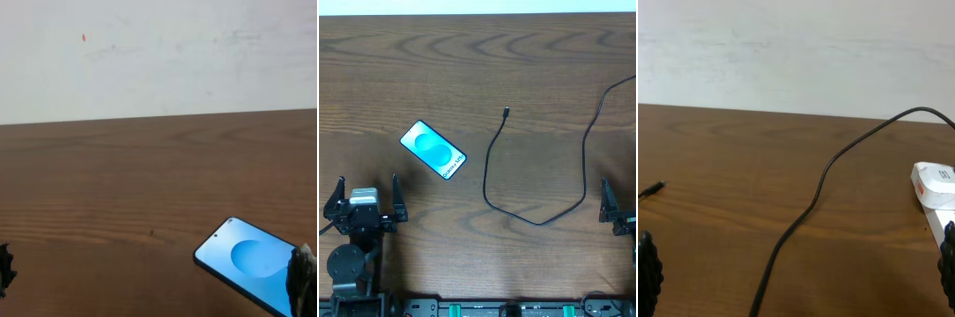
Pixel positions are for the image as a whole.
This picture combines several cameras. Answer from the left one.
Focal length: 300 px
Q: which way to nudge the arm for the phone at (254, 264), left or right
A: right
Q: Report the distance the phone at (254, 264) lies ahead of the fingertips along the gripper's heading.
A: approx. 5.4 in
